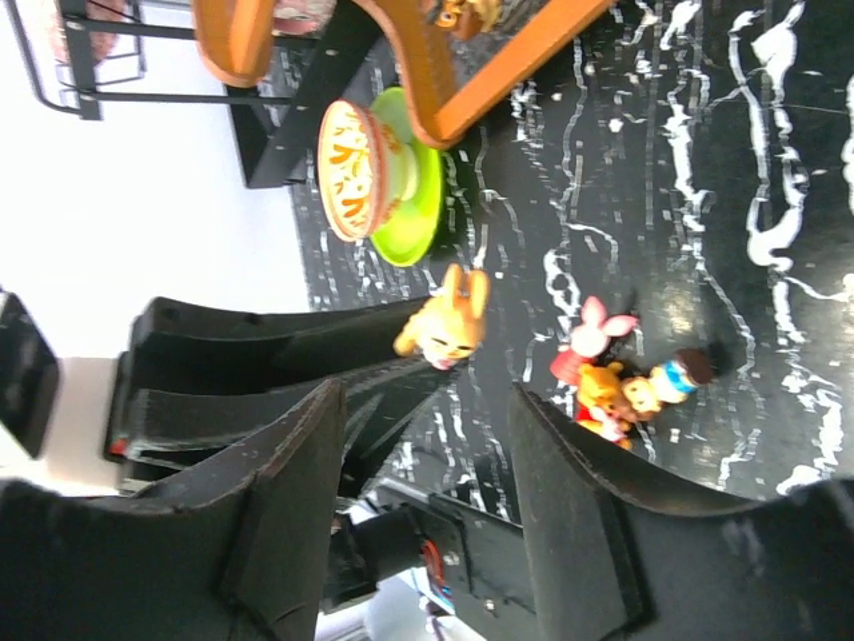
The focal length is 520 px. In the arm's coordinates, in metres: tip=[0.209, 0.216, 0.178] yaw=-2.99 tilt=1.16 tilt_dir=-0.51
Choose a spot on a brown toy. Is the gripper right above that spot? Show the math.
Brown toy: at (449, 327)
Going straight down, the gripper lands at: (760, 318)
Error right in the picture ≈ -0.028 m
Error up in the picture ≈ 0.009 m
Picture right, in the arm's axes = (cos(yaw), sin(yaw)) = (cos(-2.99), sin(-2.99)) = (-0.989, -0.151)
Picture up, in the arm's axes = (-sin(yaw), cos(yaw)) = (0.151, -0.989)
Move = error right · picture right + error up · picture up = -0.028 · (-0.989, -0.151) + 0.009 · (0.151, -0.989) = (0.029, -0.005) m
New position = tip + move = (0.209, 0.216) + (0.029, -0.005) = (0.238, 0.211) m
Distance to move = √(0.029² + (-0.005)²) = 0.029 m
Lined up (within 0.02 m)? 0.029 ≥ 0.02, so no
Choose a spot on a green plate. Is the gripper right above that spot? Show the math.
Green plate: at (402, 241)
Going straight down, the gripper lands at: (760, 318)
Error right in the picture ≈ -0.317 m
Error up in the picture ≈ 0.004 m
Picture right, in the arm's axes = (cos(yaw), sin(yaw)) = (cos(-2.99), sin(-2.99)) = (-0.989, -0.151)
Picture up, in the arm's axes = (-sin(yaw), cos(yaw)) = (0.151, -0.989)
Move = error right · picture right + error up · picture up = -0.317 · (-0.989, -0.151) + 0.004 · (0.151, -0.989) = (0.314, 0.044) m
New position = tip + move = (0.209, 0.216) + (0.314, 0.044) = (0.523, 0.260) m
Distance to move = √(0.314² + 0.044²) = 0.317 m
Lined up (within 0.02 m)? 0.317 ≥ 0.02, so no
